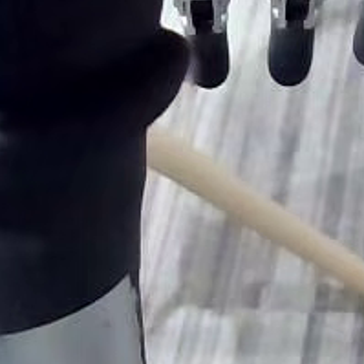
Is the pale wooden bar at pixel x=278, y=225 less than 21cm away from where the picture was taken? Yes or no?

no

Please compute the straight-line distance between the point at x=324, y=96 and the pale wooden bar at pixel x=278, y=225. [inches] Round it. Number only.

12

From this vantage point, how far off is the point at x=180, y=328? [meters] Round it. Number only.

0.66

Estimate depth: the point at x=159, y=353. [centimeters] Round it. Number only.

67

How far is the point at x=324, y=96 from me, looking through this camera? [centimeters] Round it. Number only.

63

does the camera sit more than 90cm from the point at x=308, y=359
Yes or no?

no

